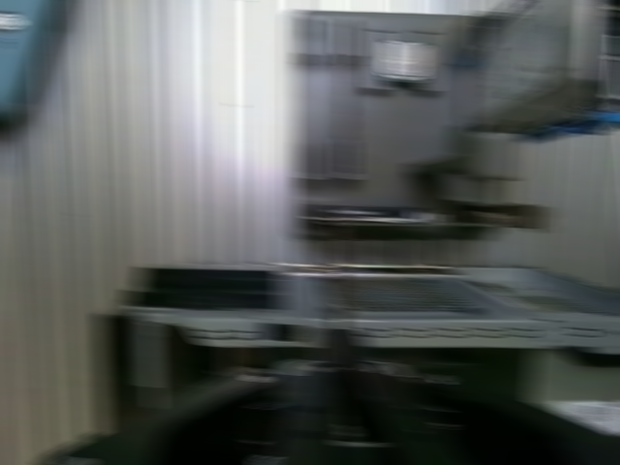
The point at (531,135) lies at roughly 281 millimetres from the camera.
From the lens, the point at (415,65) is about 350 millimetres away.
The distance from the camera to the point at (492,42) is 320 millimetres.
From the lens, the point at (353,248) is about 384 millimetres away.
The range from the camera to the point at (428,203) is 378 millimetres.
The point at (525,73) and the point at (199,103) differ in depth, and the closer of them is the point at (525,73).
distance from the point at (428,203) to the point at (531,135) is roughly 115 millimetres
